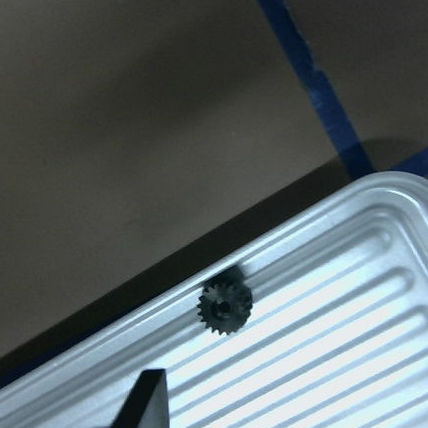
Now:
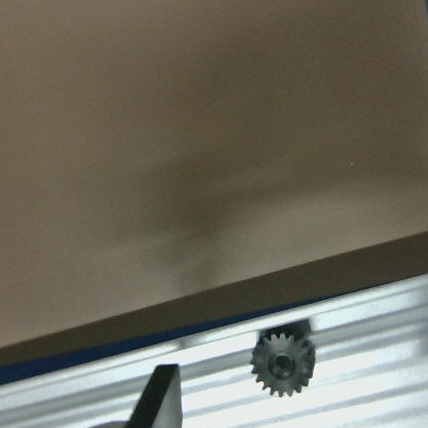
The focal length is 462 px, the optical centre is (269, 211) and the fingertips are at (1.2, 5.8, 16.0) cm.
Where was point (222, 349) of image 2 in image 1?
[177, 310]
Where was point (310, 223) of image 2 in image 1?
[217, 189]
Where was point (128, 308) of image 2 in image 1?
[94, 298]
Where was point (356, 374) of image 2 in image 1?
[289, 303]
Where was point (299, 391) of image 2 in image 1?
[242, 328]
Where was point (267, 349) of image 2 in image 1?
[208, 299]
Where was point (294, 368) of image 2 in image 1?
[232, 309]
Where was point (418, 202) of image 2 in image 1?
[297, 149]
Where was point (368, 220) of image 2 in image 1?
[262, 173]
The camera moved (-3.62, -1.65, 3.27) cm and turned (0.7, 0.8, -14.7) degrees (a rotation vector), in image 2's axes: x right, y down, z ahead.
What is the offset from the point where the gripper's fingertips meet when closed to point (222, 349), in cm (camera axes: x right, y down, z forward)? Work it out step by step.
Match in image 1: (177, 310)
Lens distortion: small
With the camera's turn undone = (177, 310) rotated by (-0.7, -0.8, 14.7) degrees = (147, 289)
Parallax in x = 147 - 222 = -75 px
Pixels from centre = 147 - 269 = -122 px
Depth = (focal length × move right - pixels from centre × move ahead) / parallax = (462 × (-3.62) - (-122) × 3.27) / (-75) = (-1672.44 - (-398.94)) / (-75) = -1273.5 / (-75) = 17.0 cm
Right of the camera = (x - centre x) × depth / focal length = (222 - 269) × 17.0 / 462 = -1.7 cm
Down from the camera = (y - centre y) × depth / focal length = (349 - 211) × 17.0 / 462 = 5.1 cm
Offset = (right, down, depth) - fingertips = (-1.7, 5.1, 17.0) - (1.2, 5.8, 16.0) = (-2.9, -0.7, 1.0) cm
Between the fingers? maybe
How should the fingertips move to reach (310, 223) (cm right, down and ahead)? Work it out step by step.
Match in image 1: (217, 189)
Lens distortion: small
With the camera's turn undone = (217, 189) rotated by (-0.7, -0.8, 14.7) degrees = (217, 181)
Parallax in x = 217 - 310 = -93 px
Pixels from centre = 217 - 269 = -52 px
Depth = (focal length × move right - pixels from centre × move ahead) / parallax = (462 × (-3.62) - (-52) × 3.27) / (-93) = (-1672.44 - (-170.04)) / (-93) = -1502.4 / (-93) = 16.2 cm
Right of the camera = (x - centre x) × depth / focal length = (310 - 269) × 16.2 / 462 = 1.4 cm
Down from the camera = (y - centre y) × depth / focal length = (223 - 211) × 16.2 / 462 = 0.4 cm
Offset = (right, down, depth) - fingertips = (1.4, 0.4, 16.2) - (1.2, 5.8, 16.0) = (0.2, -5.4, 0.2) cm
Between the fingers? no
